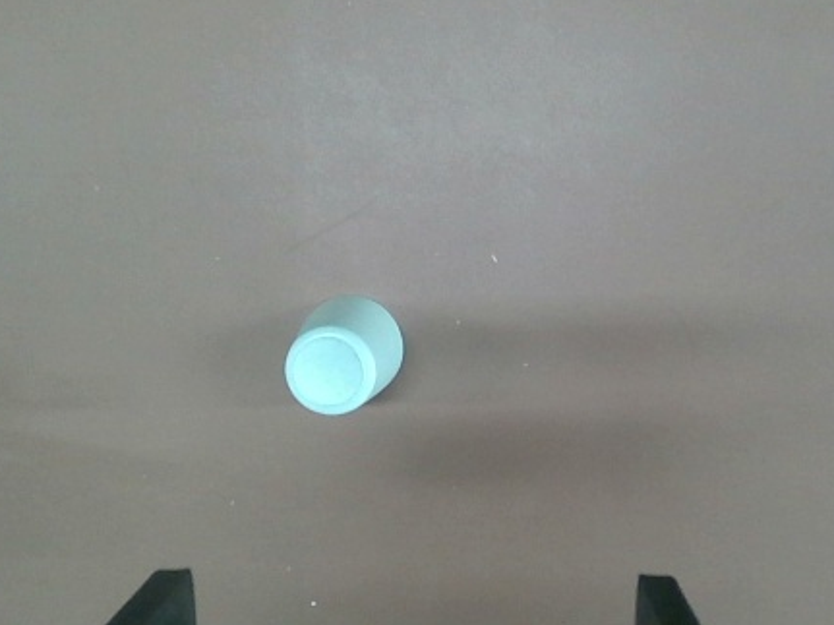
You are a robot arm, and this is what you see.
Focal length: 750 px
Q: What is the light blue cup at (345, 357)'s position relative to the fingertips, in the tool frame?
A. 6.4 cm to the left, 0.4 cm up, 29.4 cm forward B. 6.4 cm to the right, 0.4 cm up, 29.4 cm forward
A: A.
